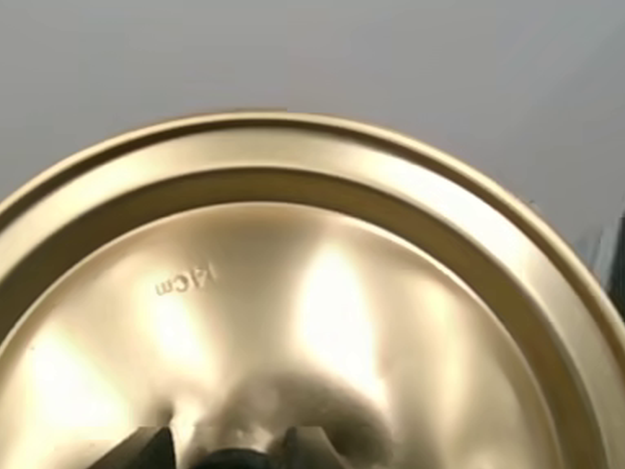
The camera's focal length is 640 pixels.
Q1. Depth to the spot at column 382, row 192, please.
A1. 14.0cm

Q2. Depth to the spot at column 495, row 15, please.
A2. 41.0cm

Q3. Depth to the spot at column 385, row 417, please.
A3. 13.8cm

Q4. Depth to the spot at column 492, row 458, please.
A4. 13.6cm

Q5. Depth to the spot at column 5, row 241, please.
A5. 14.2cm

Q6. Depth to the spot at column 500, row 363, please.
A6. 14.0cm

